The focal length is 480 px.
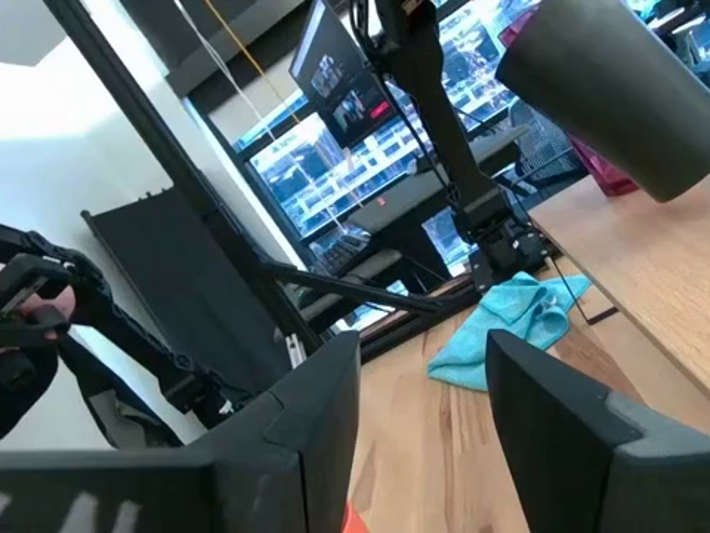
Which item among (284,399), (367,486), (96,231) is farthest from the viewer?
(96,231)

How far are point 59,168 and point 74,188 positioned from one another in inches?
6.47

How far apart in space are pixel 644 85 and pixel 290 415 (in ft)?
0.958

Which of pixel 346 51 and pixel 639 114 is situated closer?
pixel 639 114

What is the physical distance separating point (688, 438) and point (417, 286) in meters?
1.108

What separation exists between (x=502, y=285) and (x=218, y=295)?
9.551ft

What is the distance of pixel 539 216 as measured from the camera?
45.2cm

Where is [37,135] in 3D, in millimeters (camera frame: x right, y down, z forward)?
(-2141, -886, 3354)

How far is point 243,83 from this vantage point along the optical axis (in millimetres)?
3626

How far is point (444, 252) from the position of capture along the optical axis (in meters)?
1.149

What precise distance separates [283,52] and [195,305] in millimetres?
1924

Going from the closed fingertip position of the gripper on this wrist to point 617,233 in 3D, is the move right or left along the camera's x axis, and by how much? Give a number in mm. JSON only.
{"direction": "right", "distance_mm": 166}

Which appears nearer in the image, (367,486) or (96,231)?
(367,486)

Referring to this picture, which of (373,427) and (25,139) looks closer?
(373,427)

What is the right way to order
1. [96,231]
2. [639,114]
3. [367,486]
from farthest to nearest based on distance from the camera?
[96,231] > [367,486] > [639,114]

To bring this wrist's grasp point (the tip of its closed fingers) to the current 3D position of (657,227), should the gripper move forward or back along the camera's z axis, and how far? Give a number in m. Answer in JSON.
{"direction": "forward", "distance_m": 0.187}

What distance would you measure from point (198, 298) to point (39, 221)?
41.46 inches

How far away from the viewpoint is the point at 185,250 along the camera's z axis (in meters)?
3.405

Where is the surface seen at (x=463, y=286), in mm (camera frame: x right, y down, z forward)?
(185, 34, 804)

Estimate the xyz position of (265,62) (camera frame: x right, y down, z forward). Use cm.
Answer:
(-65.2, -149.8, 357.0)

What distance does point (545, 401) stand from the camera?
75 millimetres

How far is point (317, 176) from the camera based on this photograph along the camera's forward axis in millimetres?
3709

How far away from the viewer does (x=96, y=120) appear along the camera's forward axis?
3627 millimetres

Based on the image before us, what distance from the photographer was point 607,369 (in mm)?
439

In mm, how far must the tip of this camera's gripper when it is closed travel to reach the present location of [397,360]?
667

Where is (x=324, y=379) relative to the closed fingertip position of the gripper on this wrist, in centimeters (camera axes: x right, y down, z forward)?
(-2.2, 0.0, -3.0)

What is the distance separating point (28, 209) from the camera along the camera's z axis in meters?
3.035
